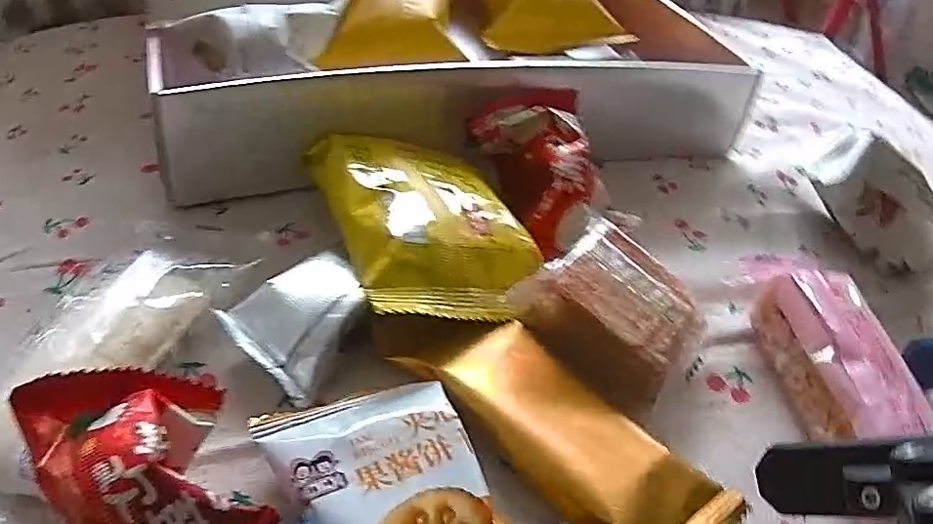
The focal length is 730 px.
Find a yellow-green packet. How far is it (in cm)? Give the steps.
Pixel: (423, 220)
Edge pixels: (334, 221), (531, 238)
Size in pixels = √((531 − 334)² + (238 − 221)²) = 198 px
Physical size ≈ 5.9 cm
Depth = focal length × physical size / size in pixels = 730 × 5.9 / 198 = 21.8 cm
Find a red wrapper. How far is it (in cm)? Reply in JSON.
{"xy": [545, 168], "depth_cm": 23.4}
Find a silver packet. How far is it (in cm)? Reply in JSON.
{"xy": [297, 324], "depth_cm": 19.6}
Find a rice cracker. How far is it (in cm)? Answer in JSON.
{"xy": [112, 342], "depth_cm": 18.0}
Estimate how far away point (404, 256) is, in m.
0.19
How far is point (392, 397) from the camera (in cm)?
17.4
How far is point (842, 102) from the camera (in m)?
0.39
